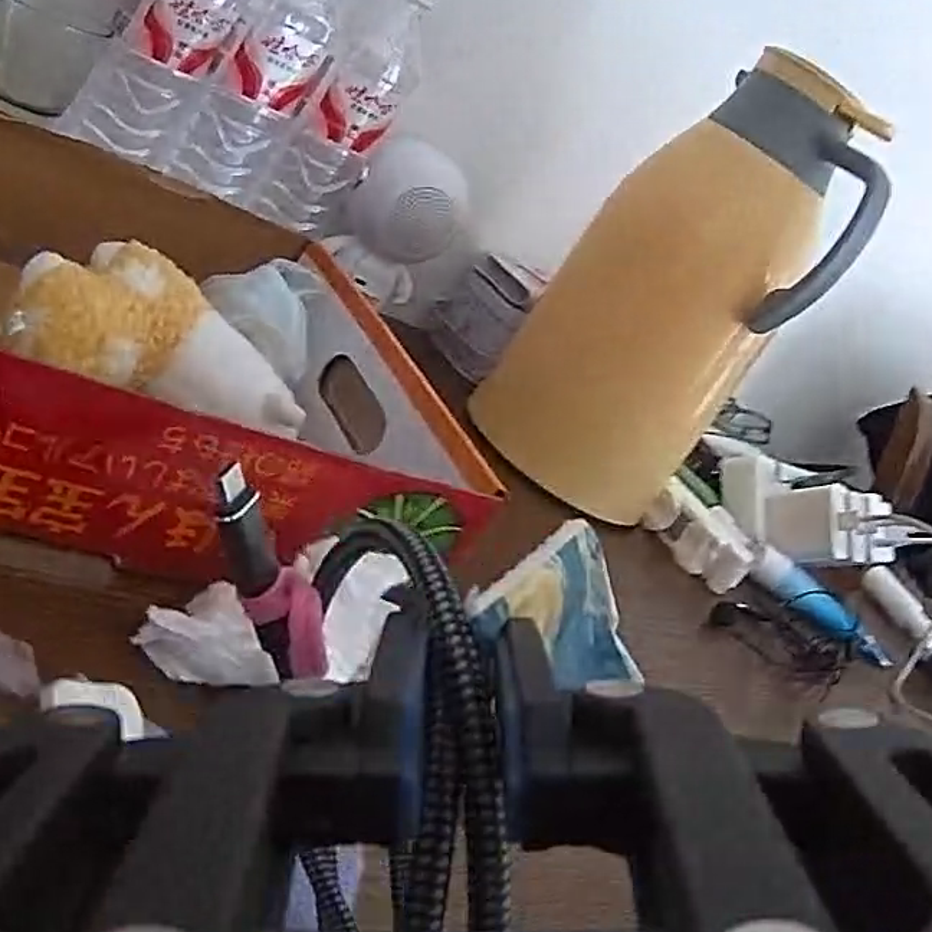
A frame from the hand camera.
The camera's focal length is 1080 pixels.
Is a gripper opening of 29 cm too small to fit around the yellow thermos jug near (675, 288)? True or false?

false

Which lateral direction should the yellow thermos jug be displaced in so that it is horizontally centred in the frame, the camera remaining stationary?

left

